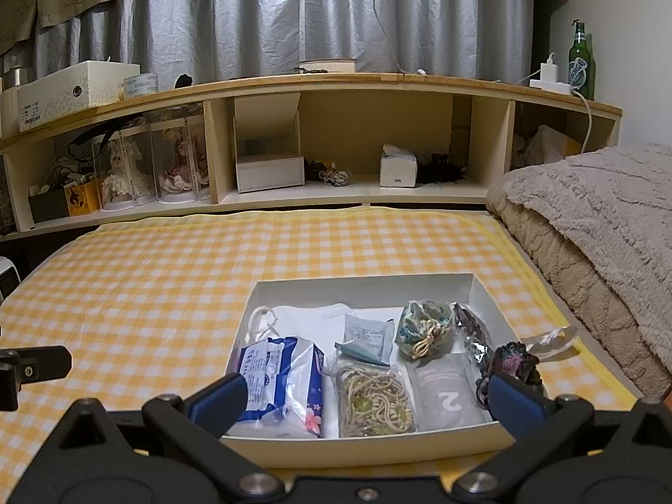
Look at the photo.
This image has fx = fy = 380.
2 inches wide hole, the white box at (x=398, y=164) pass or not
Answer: nope
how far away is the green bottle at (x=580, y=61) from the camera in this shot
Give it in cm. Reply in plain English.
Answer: The distance between the lens and the green bottle at (x=580, y=61) is 82.2 centimetres.
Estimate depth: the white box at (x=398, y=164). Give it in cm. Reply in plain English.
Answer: Seen from the camera, the white box at (x=398, y=164) lies at a depth of 89.1 centimetres.
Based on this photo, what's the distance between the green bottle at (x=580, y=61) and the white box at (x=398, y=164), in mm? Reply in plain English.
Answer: The distance from the green bottle at (x=580, y=61) to the white box at (x=398, y=164) is 644 millimetres.
